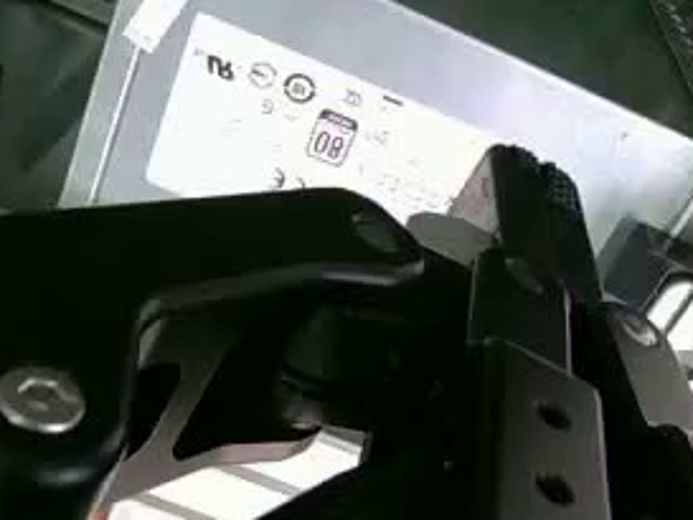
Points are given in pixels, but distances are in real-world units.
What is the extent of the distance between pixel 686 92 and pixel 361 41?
0.085 m

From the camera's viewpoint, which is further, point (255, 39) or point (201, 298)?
point (255, 39)

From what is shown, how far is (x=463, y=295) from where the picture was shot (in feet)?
0.386

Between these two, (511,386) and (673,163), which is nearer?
(511,386)

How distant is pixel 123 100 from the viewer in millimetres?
222

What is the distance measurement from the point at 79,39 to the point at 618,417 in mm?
291

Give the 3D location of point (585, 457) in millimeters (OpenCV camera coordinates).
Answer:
(21, 18, 87)

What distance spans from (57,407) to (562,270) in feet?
0.244

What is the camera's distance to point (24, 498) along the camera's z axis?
0.070 metres

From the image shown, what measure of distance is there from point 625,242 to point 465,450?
5.85 inches

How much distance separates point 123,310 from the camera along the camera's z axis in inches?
3.47

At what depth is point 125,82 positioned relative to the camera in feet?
0.722

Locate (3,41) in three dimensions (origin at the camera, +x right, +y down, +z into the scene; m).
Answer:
(-0.110, -0.071, 0.337)

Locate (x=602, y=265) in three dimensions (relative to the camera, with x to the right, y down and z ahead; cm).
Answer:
(5.9, 0.1, 22.8)

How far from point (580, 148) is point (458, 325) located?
11.2 cm

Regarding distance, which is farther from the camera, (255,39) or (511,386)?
(255,39)

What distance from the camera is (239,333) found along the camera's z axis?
0.101 meters

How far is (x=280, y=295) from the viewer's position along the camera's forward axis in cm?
10.2

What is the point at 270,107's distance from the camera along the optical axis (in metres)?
0.219

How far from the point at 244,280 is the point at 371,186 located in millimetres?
130

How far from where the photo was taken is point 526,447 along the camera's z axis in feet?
0.279
